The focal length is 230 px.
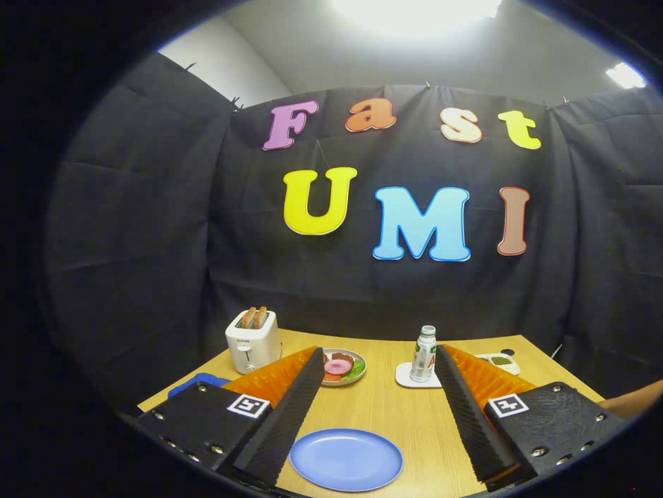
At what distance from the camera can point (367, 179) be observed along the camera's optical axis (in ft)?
2.547

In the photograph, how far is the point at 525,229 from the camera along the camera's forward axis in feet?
2.033

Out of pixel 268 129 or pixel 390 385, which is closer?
pixel 390 385

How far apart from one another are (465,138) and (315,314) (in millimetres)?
982

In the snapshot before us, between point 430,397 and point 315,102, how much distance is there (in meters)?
1.316

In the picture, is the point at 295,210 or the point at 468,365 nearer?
the point at 468,365

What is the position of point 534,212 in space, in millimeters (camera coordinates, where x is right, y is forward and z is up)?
(765, 605, 171)

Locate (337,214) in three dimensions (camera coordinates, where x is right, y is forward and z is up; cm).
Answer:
(2.0, 80.4, 14.1)

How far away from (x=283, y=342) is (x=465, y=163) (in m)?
1.010

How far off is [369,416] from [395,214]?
69.9cm

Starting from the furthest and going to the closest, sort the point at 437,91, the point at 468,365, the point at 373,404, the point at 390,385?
the point at 437,91, the point at 390,385, the point at 373,404, the point at 468,365

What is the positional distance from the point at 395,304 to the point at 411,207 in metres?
0.397

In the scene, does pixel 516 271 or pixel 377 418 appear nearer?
pixel 377 418

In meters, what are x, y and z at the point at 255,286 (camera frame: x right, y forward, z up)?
(-0.322, 0.904, -0.173)

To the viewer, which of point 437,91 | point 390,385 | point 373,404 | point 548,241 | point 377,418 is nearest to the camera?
point 377,418

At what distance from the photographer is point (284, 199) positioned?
2.833 ft

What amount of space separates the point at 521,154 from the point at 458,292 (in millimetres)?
718

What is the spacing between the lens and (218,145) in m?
0.944

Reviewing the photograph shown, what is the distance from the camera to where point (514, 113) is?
0.594 metres

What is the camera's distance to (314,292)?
32.82 inches

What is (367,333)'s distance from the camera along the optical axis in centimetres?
78.8

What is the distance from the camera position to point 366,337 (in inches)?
31.09

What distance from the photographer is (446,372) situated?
0.329 feet
